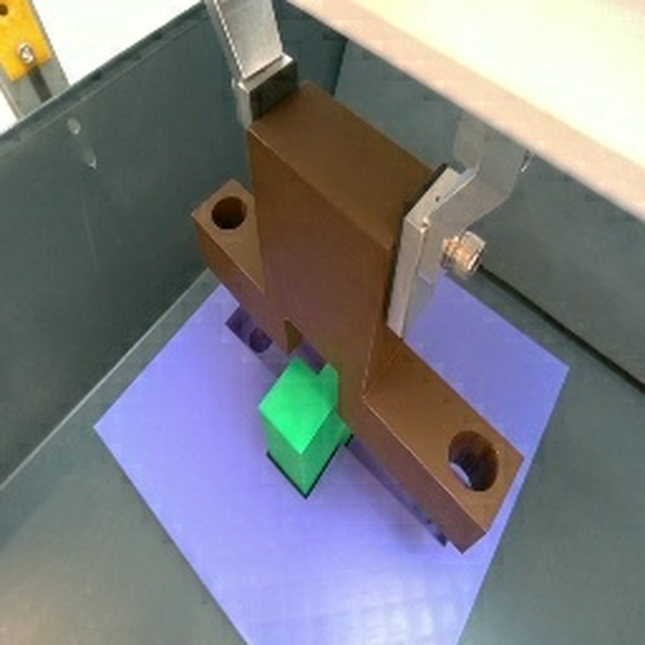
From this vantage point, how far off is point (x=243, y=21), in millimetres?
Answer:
127 mm
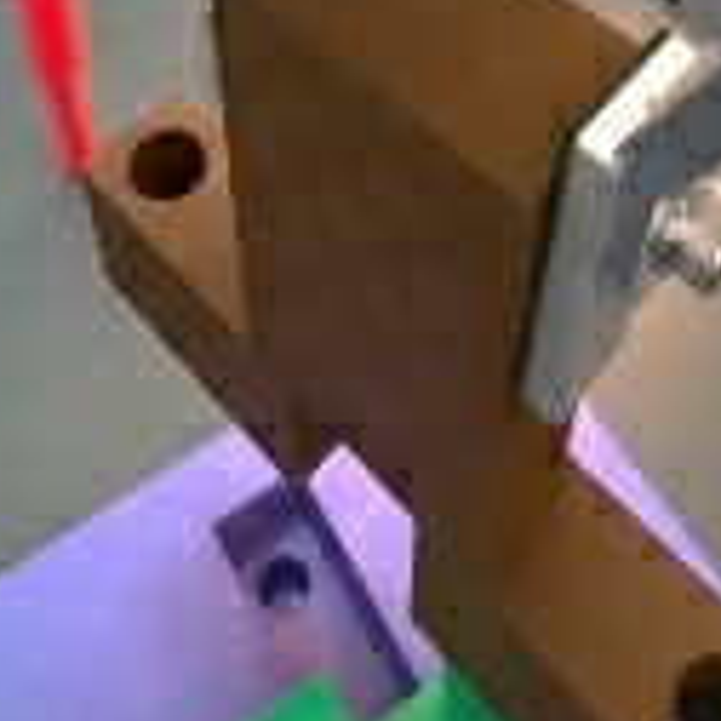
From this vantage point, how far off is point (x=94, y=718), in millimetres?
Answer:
261 mm
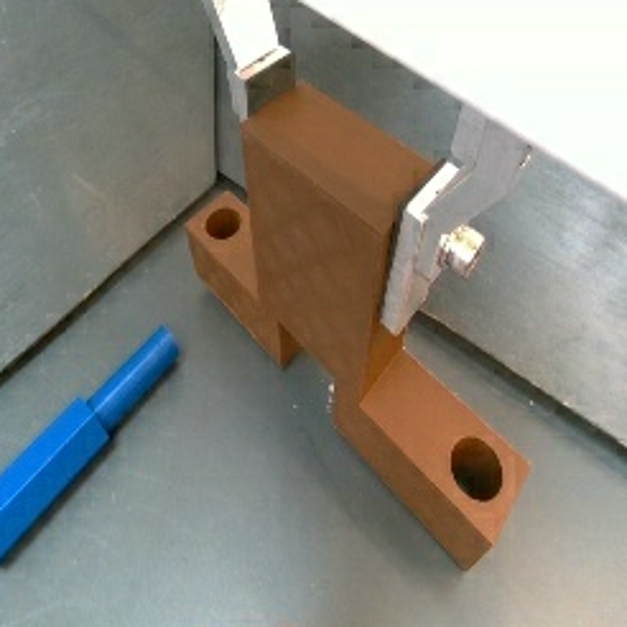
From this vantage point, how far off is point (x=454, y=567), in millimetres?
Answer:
165 mm
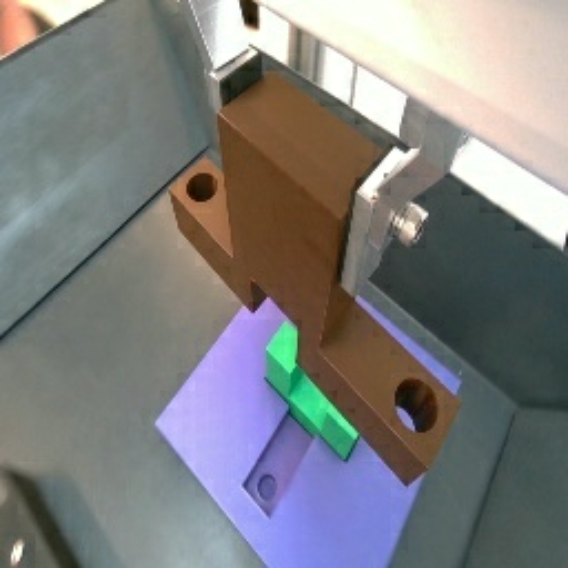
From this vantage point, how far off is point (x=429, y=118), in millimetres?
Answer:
89 mm
